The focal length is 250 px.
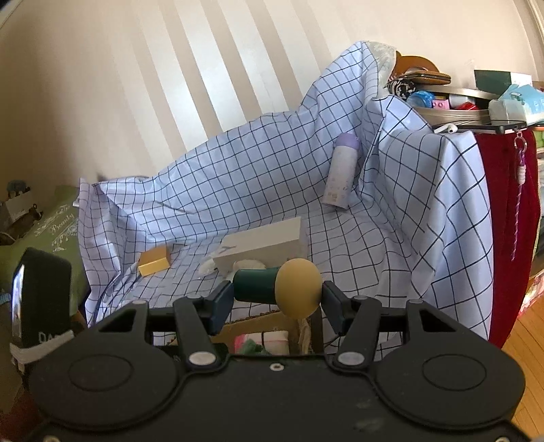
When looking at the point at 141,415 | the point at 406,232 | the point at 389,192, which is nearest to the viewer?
the point at 141,415

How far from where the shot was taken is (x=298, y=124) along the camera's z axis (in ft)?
1.976

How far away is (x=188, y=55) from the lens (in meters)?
0.580

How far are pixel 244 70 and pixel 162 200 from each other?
43.5 cm

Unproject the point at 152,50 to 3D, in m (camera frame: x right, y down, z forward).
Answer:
(-0.378, -0.516, 0.560)

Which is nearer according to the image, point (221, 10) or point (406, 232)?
point (406, 232)

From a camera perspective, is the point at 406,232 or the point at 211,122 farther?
the point at 211,122

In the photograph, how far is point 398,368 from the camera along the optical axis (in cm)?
4.9

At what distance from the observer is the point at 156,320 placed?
81 mm

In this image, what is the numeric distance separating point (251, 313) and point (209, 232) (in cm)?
38.7

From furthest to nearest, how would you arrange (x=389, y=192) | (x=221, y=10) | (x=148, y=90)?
(x=148, y=90)
(x=221, y=10)
(x=389, y=192)

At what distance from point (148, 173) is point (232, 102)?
339 mm

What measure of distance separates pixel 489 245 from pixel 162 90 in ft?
2.696

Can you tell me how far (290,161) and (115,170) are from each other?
57.1 centimetres

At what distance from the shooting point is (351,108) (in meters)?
0.579

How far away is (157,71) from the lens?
591 millimetres

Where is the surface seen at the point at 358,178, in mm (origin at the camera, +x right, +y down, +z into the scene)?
(189, -107, 575)

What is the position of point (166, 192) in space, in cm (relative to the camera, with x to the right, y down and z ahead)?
(-31.5, -8.8, 66.3)

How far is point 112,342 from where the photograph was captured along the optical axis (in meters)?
0.054

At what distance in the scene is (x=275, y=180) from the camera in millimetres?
656

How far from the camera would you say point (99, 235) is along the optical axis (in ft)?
1.805

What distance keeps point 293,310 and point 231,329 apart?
0.875ft

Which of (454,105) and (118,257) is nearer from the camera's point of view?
(454,105)
